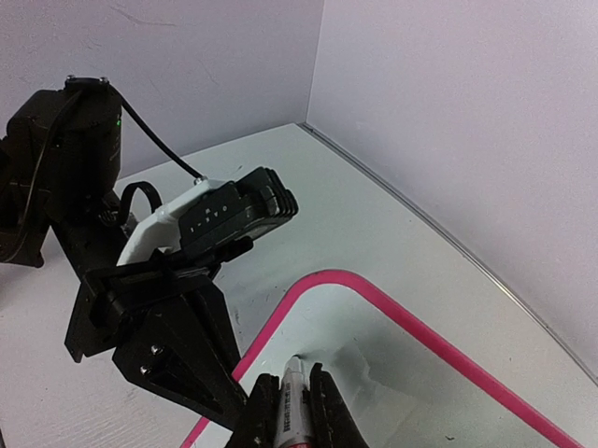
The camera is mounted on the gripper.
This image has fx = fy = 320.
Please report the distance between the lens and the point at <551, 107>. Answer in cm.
About 32.1 cm from the camera.

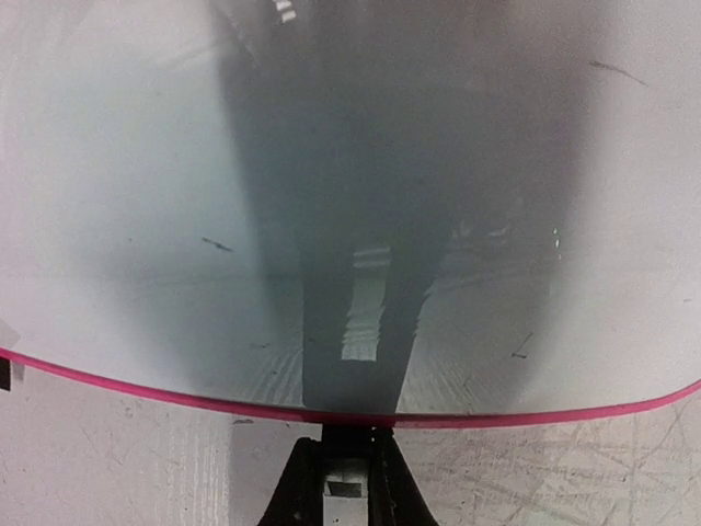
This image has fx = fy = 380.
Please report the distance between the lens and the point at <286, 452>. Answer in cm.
About 11.2 cm from the camera.

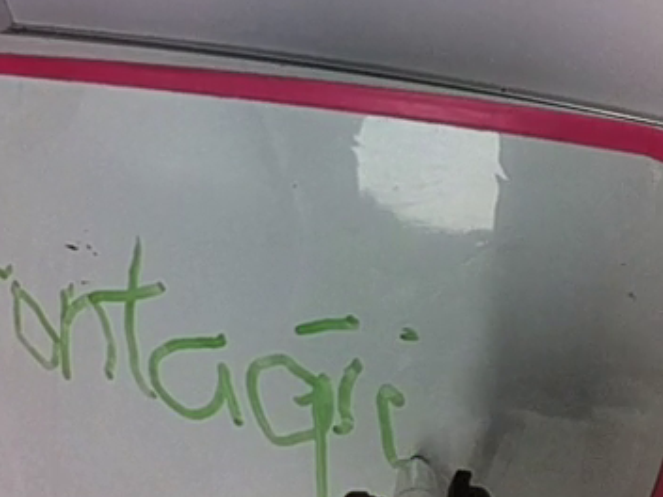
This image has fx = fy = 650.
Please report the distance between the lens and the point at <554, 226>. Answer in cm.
About 12.2 cm from the camera.

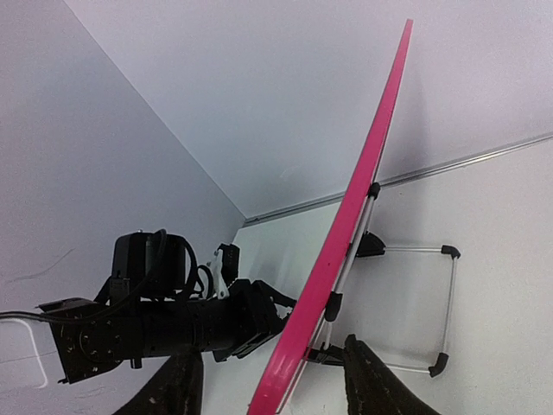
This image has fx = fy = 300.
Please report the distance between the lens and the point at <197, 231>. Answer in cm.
About 59.6 cm from the camera.

